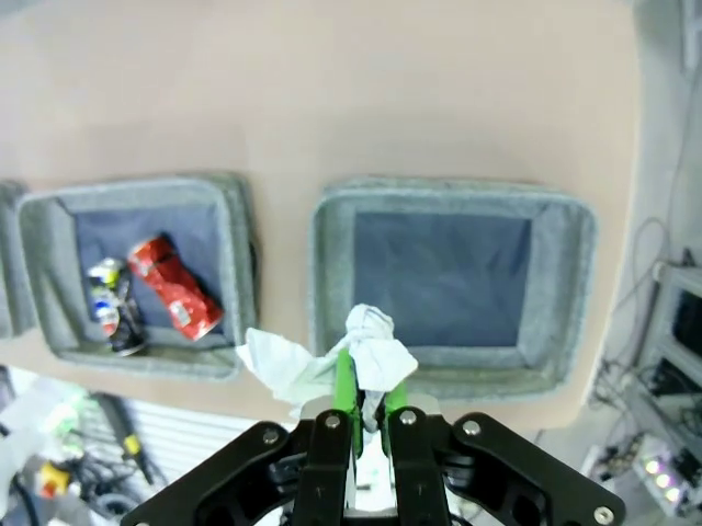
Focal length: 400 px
Operator: What's the camera depth reading for point x=674, y=238 in millimetres?
Robot: 1284
Operator: checking depth order, point x=648, y=191 or point x=368, y=411 nearer the camera?
Robot: point x=368, y=411
Operator: camera to point x=553, y=332 distance pls
Give it in millimetres.
Robot: 437
